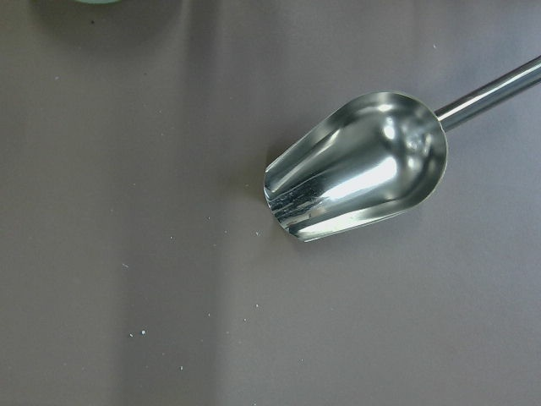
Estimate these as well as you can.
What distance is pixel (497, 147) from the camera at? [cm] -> Measured from the camera, pixel (497, 147) is 33.7 centimetres away.
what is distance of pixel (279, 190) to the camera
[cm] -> Relative to the camera, pixel (279, 190) sits at a depth of 32.7 centimetres.
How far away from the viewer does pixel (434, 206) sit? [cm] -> Pixel (434, 206) sits 33.8 centimetres from the camera.
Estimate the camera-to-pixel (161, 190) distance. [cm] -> The camera sees pixel (161, 190) at a depth of 34.1 centimetres.
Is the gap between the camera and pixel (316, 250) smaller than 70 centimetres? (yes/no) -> Yes
